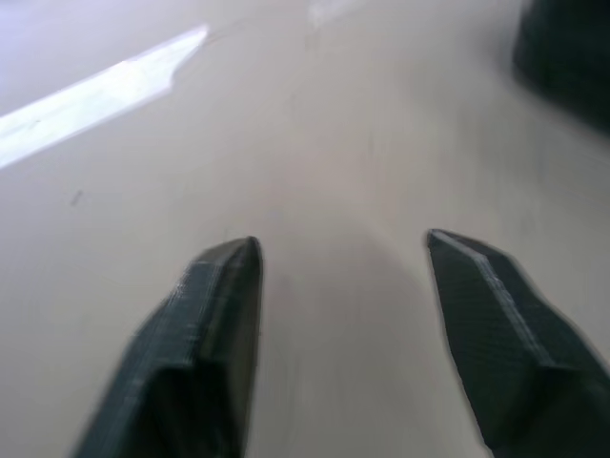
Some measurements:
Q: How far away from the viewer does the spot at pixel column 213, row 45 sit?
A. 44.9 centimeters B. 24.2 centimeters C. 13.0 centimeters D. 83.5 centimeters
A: B.
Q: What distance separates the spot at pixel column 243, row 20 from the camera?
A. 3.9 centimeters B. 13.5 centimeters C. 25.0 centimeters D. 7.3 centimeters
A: C.
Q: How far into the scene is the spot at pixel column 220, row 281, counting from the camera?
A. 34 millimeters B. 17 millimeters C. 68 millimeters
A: C.
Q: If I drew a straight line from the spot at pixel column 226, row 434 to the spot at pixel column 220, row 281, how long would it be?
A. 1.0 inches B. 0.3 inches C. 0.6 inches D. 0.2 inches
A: A.
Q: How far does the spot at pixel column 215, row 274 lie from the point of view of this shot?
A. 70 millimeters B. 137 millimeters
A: A.
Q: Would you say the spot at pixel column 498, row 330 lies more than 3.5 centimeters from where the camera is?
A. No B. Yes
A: B.
